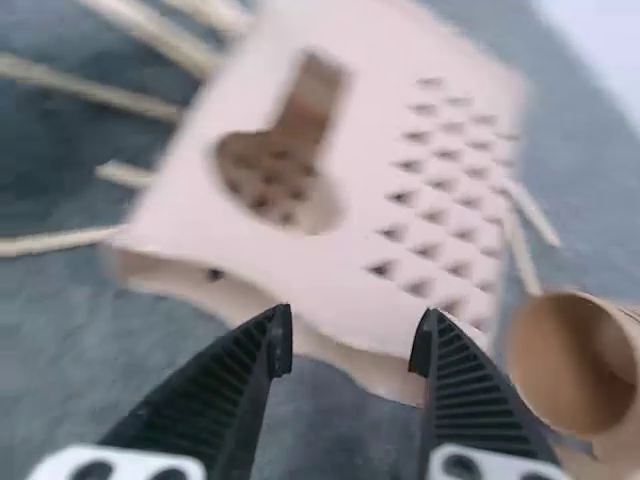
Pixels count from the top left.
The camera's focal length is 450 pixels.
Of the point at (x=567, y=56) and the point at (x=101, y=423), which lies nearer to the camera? the point at (x=101, y=423)
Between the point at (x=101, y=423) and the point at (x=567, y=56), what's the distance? roughly 45.4 cm
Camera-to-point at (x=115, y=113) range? roughly 22.8 cm
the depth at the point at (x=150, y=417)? roughly 8.4 cm
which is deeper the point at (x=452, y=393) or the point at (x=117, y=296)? the point at (x=117, y=296)
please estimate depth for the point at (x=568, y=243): roughly 34.0 cm
